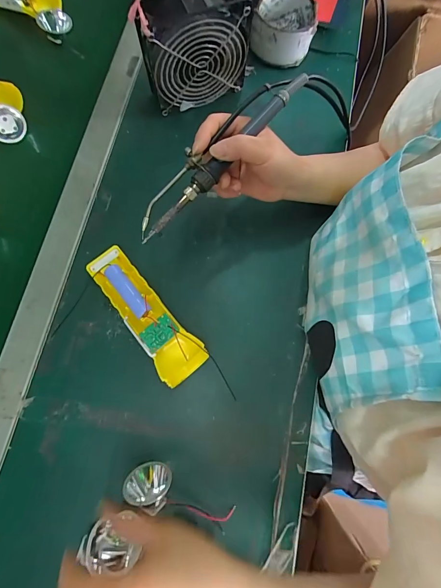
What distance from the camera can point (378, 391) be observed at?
0.23 metres

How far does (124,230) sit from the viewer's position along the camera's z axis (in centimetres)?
38.6

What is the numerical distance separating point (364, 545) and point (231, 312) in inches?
26.78

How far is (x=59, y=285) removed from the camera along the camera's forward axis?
1.187 ft

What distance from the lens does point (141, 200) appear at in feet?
1.31

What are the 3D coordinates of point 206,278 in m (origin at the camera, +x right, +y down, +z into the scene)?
(-0.017, -0.021, 0.377)

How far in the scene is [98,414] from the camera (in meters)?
0.34

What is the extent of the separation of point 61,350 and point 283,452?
259mm

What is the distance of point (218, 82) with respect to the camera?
15.23 inches

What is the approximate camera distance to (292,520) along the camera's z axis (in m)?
0.34

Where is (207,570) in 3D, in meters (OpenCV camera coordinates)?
(-0.008, 0.168, 0.216)

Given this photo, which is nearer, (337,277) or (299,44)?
(337,277)

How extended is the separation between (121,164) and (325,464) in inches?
17.11

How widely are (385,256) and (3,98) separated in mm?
494

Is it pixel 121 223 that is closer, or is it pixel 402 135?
pixel 402 135

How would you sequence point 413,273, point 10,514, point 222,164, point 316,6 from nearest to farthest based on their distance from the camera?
point 413,273 < point 222,164 < point 10,514 < point 316,6

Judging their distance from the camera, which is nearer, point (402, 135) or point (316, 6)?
point (402, 135)

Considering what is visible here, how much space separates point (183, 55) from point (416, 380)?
0.38 m

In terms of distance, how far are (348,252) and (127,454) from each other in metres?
0.29

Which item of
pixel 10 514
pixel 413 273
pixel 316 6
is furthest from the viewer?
pixel 316 6

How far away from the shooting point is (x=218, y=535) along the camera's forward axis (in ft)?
1.09

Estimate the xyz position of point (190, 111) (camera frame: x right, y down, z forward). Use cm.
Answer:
(-4.1, -25.3, 41.4)

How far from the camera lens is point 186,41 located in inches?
12.56
